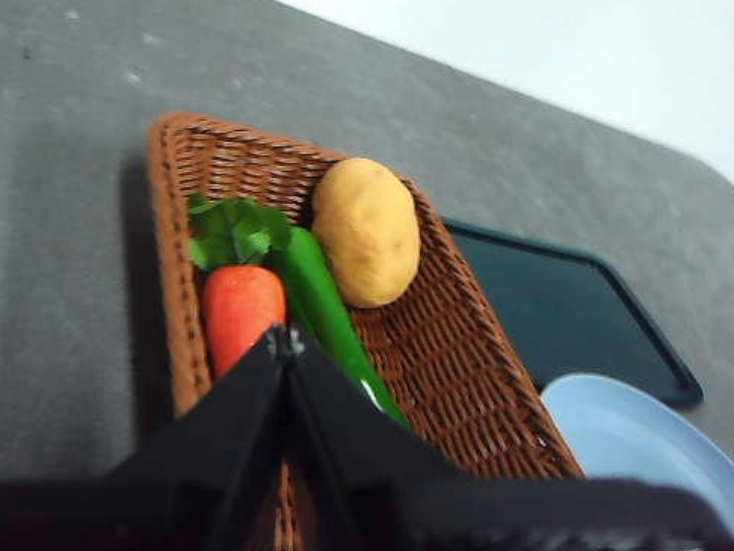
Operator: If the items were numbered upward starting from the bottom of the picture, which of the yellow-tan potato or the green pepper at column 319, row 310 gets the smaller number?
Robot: The green pepper.
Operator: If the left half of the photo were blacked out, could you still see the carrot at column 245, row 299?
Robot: No.
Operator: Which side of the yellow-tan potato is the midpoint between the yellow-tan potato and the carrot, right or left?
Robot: Left.
